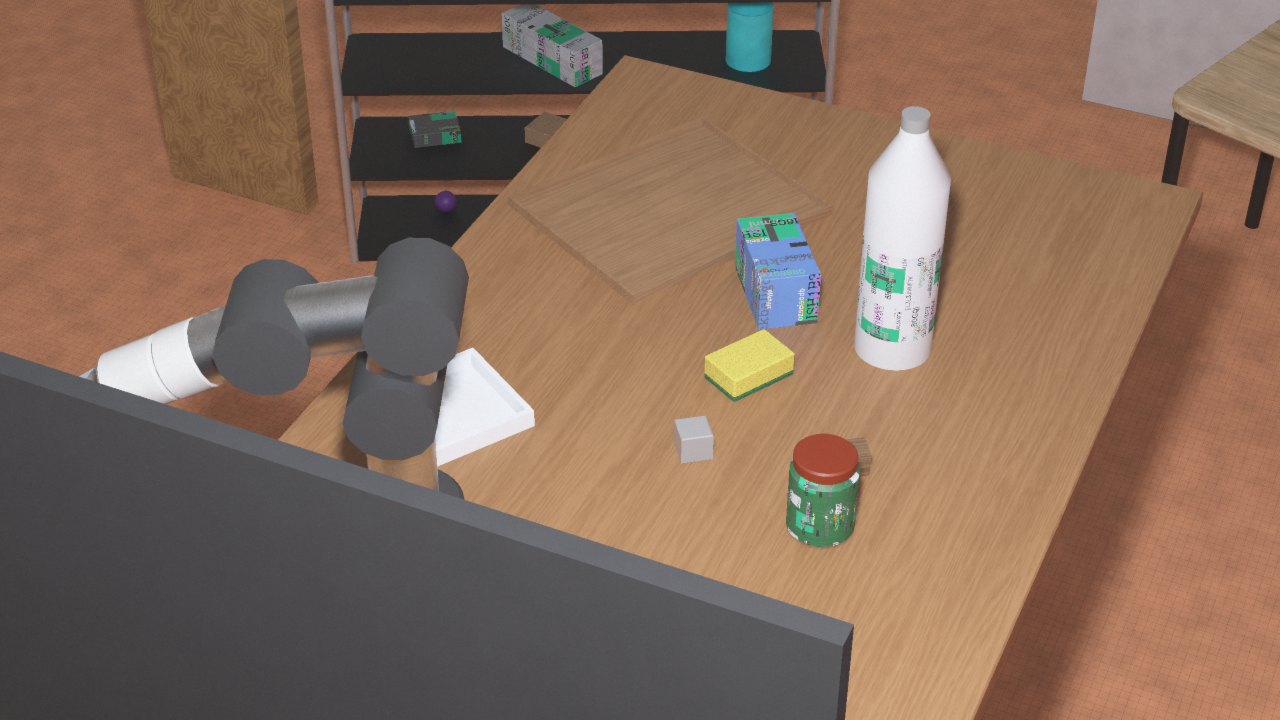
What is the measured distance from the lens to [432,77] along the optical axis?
3.86 m

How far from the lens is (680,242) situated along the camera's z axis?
2.56 metres

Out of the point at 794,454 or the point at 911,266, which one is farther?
the point at 911,266

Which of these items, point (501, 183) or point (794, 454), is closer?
point (794, 454)

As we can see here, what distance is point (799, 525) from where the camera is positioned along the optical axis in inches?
84.08

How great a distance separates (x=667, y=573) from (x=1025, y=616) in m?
2.10

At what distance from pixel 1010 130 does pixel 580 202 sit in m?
2.01

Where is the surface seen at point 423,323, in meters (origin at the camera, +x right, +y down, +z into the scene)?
(-0.200, -0.034, 1.944)

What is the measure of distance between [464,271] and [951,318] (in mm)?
686

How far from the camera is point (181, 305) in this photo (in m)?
3.94

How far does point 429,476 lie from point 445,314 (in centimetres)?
23.2

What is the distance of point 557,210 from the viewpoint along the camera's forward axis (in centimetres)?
261.3

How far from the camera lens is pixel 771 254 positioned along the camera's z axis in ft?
7.96

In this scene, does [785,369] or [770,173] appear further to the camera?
[770,173]

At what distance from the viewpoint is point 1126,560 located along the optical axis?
3414mm

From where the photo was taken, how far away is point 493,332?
242.5 cm

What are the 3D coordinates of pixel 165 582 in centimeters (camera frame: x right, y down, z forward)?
(-34.5, 16.2, 153.0)
